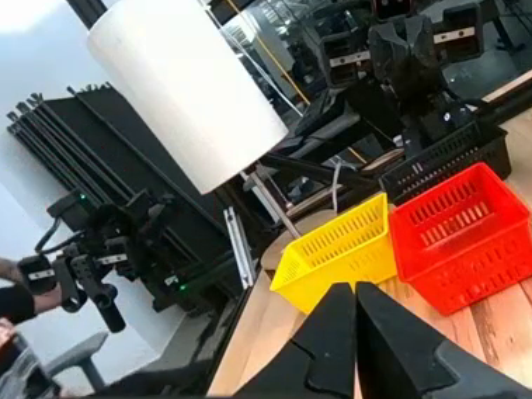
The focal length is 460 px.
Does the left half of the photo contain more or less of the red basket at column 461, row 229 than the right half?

less

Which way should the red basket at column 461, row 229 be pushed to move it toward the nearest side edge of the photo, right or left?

right

